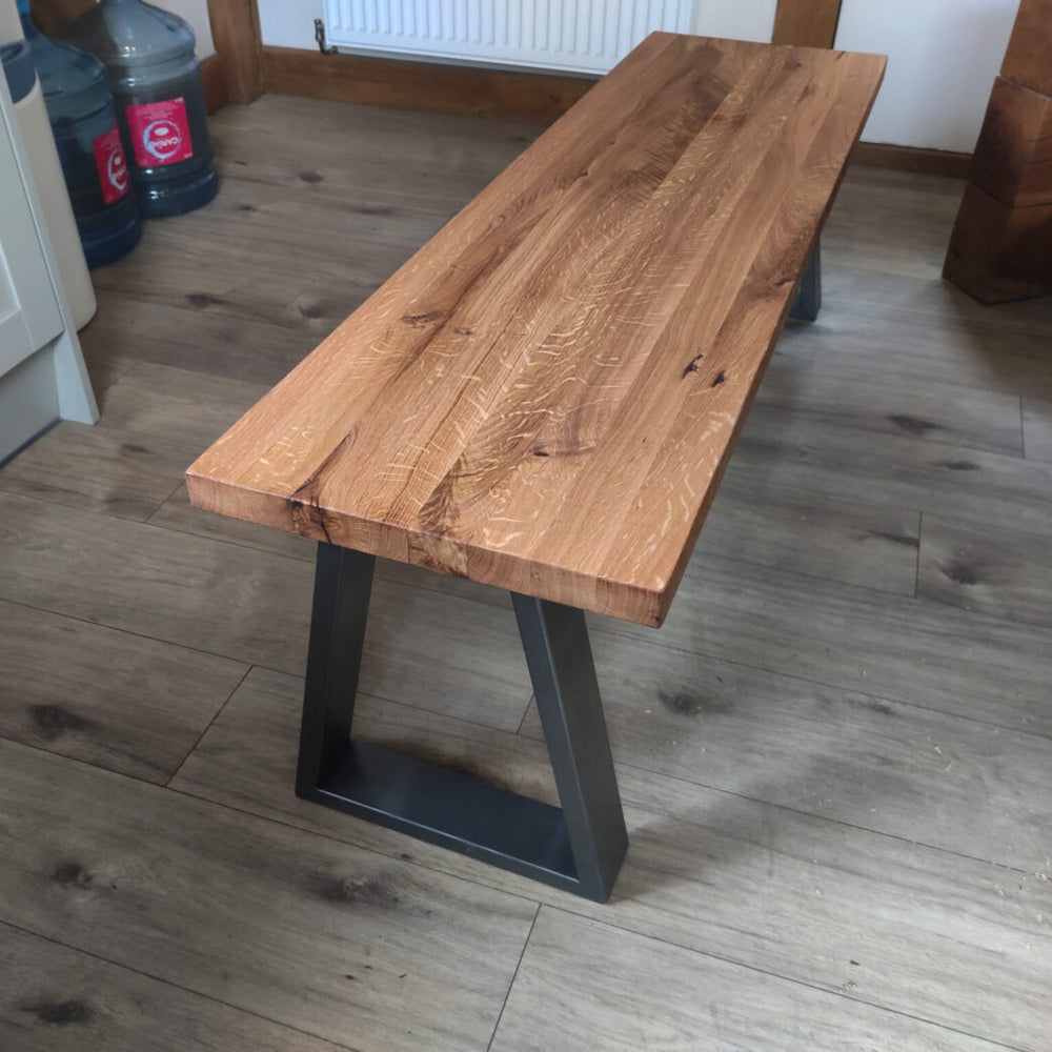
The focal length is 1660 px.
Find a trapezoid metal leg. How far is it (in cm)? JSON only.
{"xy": [444, 789], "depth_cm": 165.1}
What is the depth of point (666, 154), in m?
1.888
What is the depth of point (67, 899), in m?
1.562
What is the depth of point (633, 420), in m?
1.412
